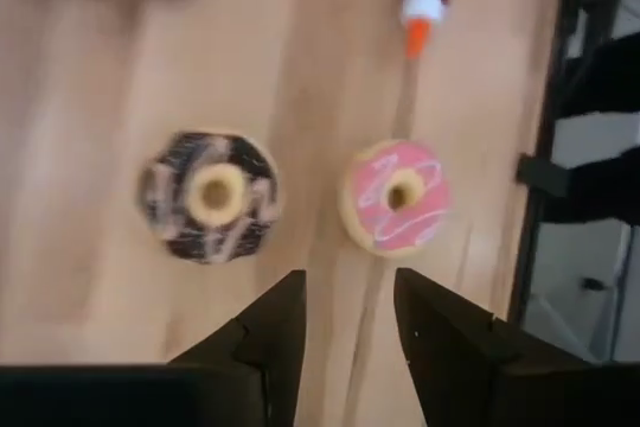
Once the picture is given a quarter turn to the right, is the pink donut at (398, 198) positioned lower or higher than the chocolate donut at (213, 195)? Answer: Lower.
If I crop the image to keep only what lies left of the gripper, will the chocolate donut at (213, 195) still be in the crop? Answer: Yes.
